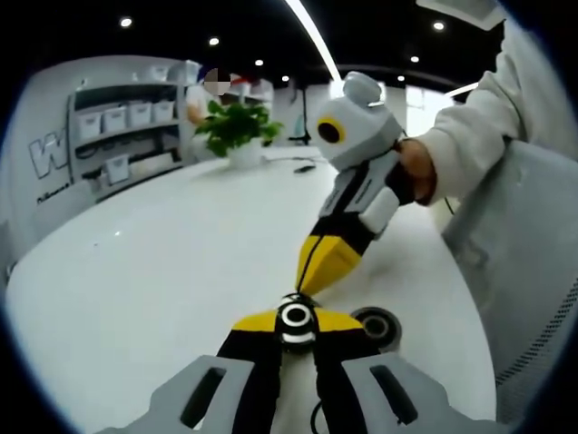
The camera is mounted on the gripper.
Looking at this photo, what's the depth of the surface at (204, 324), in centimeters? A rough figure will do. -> Depth: 13 cm.
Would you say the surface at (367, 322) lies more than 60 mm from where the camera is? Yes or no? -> Yes.
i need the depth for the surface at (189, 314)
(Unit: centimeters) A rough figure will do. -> Somewhere near 14 cm.
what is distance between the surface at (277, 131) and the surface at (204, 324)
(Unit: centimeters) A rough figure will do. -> Looks like 72 cm.
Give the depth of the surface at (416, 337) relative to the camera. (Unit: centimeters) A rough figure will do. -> Close to 10 cm.
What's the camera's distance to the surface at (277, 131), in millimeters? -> 714 mm from the camera.
